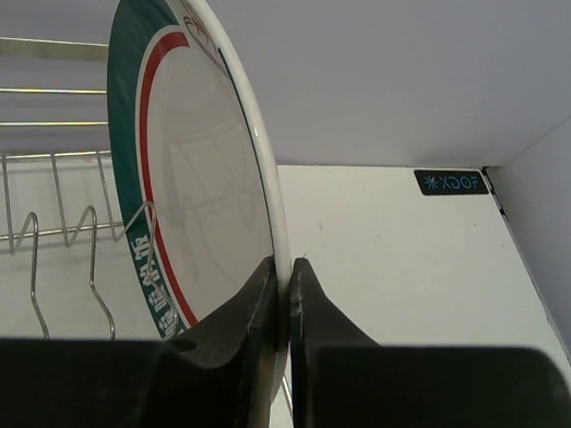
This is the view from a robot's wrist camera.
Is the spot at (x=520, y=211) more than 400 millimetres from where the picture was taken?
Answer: yes
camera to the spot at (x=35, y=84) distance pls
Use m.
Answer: The camera is 0.280 metres from the spot at (x=35, y=84).
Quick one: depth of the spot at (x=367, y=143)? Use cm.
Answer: About 43.3 centimetres.
